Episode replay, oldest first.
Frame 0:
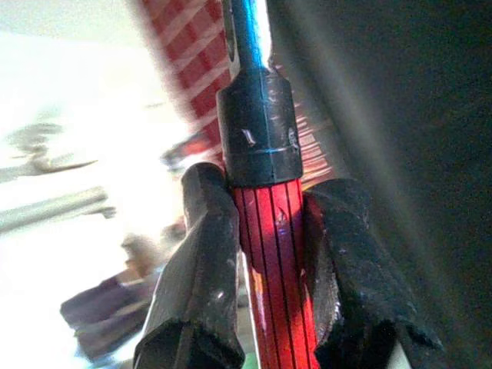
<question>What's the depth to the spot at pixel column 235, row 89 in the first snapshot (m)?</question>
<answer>0.081</answer>
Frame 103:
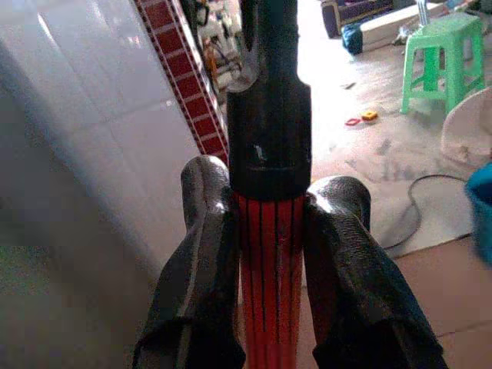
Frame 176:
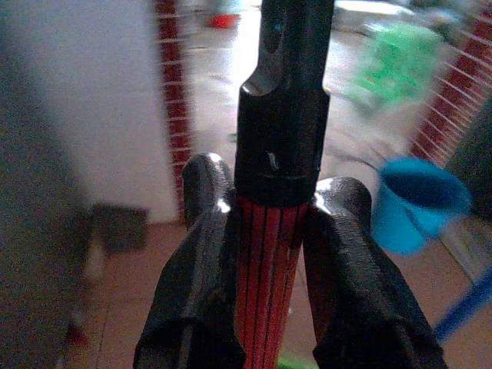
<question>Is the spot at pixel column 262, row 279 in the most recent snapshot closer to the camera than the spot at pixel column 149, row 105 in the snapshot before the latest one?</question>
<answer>Yes</answer>
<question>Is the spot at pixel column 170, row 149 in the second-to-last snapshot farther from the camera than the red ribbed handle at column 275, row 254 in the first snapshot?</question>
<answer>Yes</answer>
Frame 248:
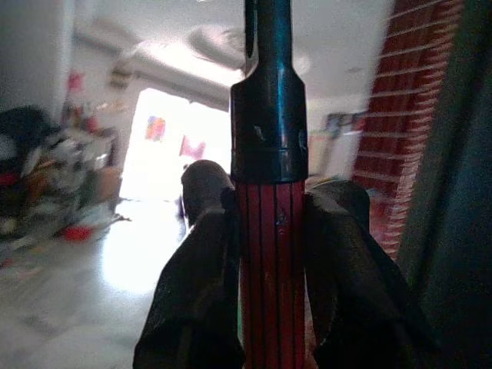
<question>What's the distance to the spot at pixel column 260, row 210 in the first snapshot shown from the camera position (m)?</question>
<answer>0.083</answer>
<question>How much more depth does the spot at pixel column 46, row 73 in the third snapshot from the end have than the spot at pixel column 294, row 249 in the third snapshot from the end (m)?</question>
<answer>0.545</answer>
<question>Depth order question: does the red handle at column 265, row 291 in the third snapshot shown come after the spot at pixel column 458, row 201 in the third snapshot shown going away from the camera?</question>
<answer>No</answer>
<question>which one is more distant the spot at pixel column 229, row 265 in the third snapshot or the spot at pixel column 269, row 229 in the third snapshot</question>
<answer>spot at pixel column 269, row 229 in the third snapshot</answer>
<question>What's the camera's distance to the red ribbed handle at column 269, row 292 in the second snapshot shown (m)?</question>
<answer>0.099</answer>
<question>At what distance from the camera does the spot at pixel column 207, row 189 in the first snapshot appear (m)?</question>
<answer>0.085</answer>
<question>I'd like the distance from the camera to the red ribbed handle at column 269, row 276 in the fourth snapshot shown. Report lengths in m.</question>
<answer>0.091</answer>
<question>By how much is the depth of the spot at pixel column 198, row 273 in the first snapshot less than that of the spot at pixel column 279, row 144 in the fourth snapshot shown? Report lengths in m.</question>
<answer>0.024</answer>
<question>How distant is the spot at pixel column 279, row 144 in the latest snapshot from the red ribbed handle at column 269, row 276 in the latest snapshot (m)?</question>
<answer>0.038</answer>
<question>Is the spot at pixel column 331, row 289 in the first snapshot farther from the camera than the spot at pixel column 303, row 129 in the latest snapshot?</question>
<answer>No</answer>
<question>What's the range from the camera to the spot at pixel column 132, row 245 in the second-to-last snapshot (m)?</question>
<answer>0.945</answer>
